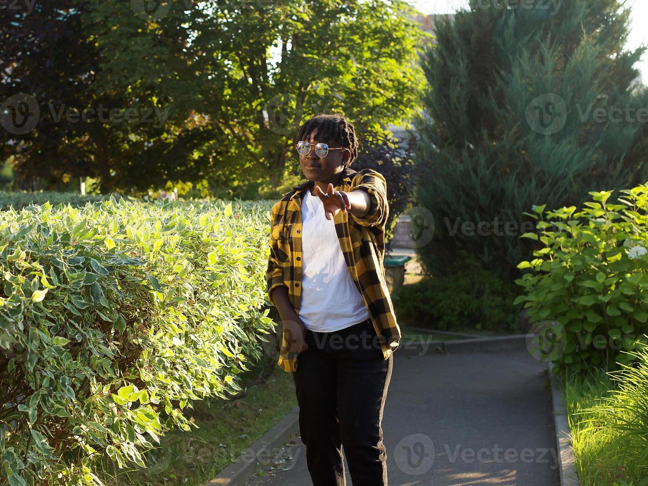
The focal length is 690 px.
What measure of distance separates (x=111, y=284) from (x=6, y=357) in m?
0.55

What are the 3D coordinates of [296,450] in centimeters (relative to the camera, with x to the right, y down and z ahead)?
(-23, 169, 563)

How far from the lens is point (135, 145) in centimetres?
1832

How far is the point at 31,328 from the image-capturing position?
266 centimetres

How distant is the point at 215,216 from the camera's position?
5464mm

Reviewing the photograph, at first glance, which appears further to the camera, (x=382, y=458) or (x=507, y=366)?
(x=507, y=366)

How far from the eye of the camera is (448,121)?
40.1 ft

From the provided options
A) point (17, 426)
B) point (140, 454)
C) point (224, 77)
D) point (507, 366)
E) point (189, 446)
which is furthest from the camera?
point (224, 77)

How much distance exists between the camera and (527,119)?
37.6ft

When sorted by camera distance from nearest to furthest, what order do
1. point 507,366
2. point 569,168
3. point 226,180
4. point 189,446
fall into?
1. point 189,446
2. point 507,366
3. point 569,168
4. point 226,180

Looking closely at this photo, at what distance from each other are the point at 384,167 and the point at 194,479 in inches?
288

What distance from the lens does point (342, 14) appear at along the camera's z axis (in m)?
16.1

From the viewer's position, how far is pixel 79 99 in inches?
685

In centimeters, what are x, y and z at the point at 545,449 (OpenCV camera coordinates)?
(179, 167, 562)

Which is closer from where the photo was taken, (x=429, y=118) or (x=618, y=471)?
(x=618, y=471)

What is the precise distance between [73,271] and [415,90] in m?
14.7

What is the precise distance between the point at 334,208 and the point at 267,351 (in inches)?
187

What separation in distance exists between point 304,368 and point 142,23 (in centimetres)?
1383

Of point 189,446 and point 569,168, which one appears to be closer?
point 189,446

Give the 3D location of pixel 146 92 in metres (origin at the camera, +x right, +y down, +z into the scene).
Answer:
(-4.45, -3.77, 17.31)

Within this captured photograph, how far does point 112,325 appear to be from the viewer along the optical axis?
10.9 feet

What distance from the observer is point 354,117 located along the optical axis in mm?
16227

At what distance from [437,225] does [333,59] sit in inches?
232
